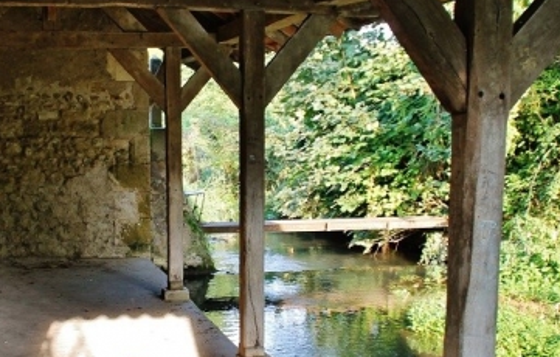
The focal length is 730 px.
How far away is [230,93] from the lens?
4.87 metres

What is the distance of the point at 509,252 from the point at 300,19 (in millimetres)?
6352

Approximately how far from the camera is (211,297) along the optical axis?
33.6ft

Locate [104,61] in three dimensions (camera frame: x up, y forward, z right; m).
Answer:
(1.48, 9.27, -2.23)

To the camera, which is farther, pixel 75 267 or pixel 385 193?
pixel 385 193

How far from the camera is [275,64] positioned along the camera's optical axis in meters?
4.88

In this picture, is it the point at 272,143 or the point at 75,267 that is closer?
the point at 75,267

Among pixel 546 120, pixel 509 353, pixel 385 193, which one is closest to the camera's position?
pixel 509 353

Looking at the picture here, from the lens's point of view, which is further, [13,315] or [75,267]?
[75,267]

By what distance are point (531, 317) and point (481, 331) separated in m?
6.57

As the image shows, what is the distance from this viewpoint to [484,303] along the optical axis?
2667mm

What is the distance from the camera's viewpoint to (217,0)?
4802 millimetres

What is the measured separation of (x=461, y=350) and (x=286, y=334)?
6.16 m

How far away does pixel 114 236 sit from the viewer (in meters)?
9.35

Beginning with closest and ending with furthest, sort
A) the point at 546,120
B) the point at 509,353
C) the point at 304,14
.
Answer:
the point at 304,14, the point at 509,353, the point at 546,120

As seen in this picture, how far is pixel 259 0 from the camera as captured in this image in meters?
4.84

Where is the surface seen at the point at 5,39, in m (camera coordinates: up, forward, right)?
(1.37, 7.19, -2.72)

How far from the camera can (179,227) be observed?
7.55 m

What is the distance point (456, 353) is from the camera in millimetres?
2674

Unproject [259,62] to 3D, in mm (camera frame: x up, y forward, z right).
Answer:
(762, 4890, -138)

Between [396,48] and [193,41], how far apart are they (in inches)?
388

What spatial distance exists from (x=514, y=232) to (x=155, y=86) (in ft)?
19.9

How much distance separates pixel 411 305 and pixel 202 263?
11.2 ft
